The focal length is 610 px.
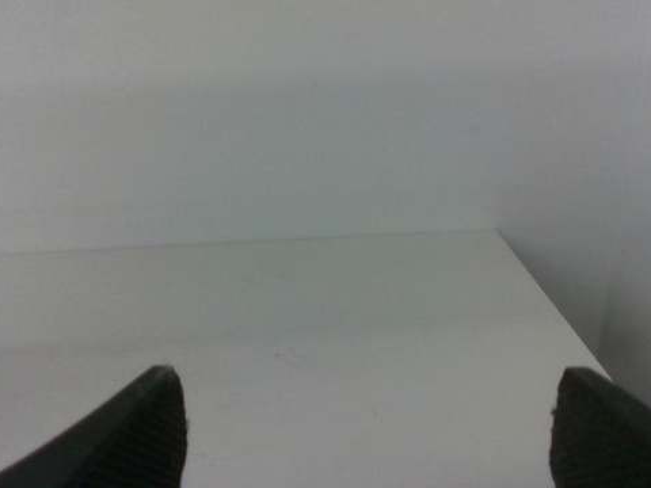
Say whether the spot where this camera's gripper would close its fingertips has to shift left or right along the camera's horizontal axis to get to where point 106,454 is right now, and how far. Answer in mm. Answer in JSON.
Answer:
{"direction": "left", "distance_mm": 39}

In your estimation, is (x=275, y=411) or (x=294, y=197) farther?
(x=294, y=197)

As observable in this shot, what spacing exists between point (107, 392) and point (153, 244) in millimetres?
265

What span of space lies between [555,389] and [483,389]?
0.050m

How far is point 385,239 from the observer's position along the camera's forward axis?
66.2 centimetres

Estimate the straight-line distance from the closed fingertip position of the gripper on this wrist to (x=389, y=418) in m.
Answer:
0.295

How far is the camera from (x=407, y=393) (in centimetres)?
42.2

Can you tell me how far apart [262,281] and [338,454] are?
0.234 m

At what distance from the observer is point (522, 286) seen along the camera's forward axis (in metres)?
0.564

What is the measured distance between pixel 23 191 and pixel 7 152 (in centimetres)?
4.2

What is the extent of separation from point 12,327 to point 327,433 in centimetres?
28.4

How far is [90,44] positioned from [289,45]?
0.184 metres

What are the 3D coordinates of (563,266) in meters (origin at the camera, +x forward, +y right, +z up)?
(0.711, 0.277, -0.026)

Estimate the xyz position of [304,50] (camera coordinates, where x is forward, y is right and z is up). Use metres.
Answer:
(0.589, -0.020, 0.185)

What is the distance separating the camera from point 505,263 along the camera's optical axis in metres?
0.609

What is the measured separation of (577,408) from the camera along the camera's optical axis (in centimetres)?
10.7

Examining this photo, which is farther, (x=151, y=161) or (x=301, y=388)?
(x=151, y=161)

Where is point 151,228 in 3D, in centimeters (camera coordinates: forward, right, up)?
(66.1, -18.6, 1.7)

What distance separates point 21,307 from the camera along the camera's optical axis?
53.4 cm

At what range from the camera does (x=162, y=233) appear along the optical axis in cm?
66.5

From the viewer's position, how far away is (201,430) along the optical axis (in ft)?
1.282

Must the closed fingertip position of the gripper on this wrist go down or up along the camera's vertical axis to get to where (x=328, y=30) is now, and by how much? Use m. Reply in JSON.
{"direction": "up", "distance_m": 0.233}

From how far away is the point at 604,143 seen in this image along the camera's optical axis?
0.646 metres

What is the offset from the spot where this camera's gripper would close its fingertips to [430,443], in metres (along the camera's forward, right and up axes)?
(0.260, 0.056, -0.092)

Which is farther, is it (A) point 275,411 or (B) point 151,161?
(B) point 151,161

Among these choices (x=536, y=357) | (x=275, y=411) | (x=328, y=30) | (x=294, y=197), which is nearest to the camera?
(x=275, y=411)

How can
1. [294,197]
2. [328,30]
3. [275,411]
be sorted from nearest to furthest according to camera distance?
[275,411]
[328,30]
[294,197]
